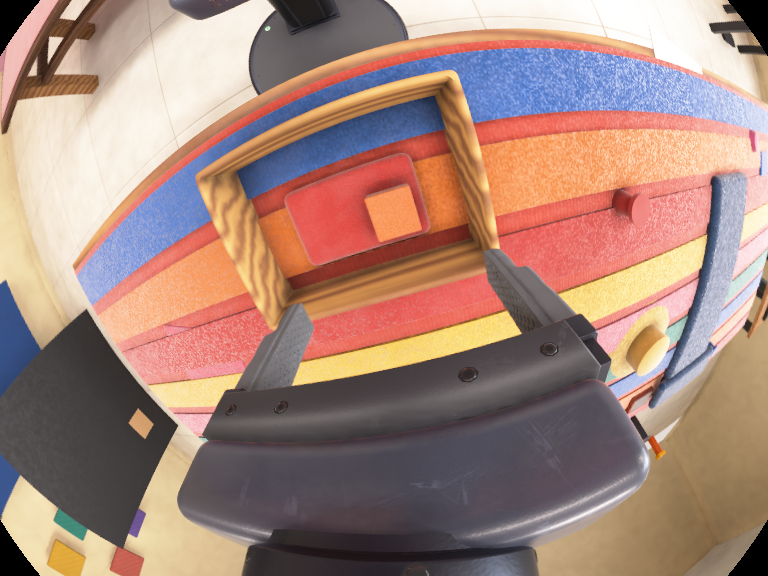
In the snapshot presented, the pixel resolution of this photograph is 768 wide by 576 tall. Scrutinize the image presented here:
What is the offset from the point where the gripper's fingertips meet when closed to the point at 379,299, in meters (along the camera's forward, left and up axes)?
(0.233, 0.012, -0.014)

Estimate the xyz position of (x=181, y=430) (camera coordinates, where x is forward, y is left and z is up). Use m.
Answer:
(2.318, 2.470, -1.738)

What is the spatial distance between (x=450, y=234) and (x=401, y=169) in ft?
0.48

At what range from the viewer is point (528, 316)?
9.2 cm

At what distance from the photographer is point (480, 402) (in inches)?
1.98

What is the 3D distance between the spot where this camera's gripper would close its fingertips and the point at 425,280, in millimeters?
235

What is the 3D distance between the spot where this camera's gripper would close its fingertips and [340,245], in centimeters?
30.6

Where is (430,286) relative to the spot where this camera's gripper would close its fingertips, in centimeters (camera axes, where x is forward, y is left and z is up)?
(22.2, -6.1, 0.5)

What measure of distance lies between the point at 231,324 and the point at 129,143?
1.54 m

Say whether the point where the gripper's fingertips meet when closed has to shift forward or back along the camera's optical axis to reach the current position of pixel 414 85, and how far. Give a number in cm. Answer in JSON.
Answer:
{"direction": "forward", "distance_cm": 10.0}

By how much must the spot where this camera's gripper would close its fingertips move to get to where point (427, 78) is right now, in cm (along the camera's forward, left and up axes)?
(9.2, -4.6, 24.8)

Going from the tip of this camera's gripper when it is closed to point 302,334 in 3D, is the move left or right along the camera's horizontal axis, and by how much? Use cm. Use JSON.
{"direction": "left", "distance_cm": 5.2}

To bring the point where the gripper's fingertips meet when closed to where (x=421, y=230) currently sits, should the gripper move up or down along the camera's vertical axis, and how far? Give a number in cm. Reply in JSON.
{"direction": "up", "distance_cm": 9.6}

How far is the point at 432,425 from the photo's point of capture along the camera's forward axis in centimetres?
5.1

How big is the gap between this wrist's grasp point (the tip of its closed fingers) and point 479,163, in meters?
0.24

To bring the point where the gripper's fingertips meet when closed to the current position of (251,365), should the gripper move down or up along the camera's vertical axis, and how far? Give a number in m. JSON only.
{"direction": "down", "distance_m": 0.034}

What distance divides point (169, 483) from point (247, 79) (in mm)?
4648

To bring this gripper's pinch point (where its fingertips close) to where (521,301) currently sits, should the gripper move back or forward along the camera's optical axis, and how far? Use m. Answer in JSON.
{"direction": "back", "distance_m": 0.059}

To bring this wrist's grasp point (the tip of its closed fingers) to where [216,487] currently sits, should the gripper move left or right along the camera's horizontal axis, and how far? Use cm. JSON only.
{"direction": "left", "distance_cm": 4.6}

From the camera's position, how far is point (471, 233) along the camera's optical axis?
45.3 centimetres
